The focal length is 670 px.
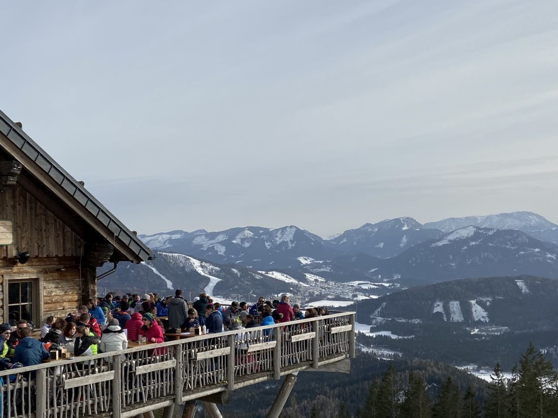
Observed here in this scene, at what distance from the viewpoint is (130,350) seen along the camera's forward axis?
12112mm

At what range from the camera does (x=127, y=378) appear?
12514 mm

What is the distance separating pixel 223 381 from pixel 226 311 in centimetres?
325

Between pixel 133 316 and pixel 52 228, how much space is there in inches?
110

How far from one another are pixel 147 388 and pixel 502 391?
5662 cm

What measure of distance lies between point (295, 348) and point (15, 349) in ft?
26.3

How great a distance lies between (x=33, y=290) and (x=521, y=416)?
165 feet

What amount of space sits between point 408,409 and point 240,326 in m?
57.8

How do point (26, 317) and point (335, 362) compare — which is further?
point (335, 362)

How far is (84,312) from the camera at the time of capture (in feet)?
43.9

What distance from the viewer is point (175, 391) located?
13546 millimetres

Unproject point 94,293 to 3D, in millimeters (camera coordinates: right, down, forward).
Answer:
(-4581, 2103, 16241)

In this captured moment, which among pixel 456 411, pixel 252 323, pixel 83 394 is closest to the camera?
pixel 83 394

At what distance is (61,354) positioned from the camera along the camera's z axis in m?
11.8

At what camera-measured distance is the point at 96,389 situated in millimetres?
11787

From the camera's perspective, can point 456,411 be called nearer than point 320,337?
No

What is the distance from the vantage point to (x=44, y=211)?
48.9 feet

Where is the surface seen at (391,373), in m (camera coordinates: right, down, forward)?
(12.64, 18.72, 75.23)

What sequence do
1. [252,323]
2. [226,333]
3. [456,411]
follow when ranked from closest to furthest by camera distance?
[226,333]
[252,323]
[456,411]

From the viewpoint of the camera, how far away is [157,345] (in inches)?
503

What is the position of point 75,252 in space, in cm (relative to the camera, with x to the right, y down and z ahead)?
(-489, 105, 1572)

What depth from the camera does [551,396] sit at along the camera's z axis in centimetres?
5540

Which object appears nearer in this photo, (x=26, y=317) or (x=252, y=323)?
(x=26, y=317)
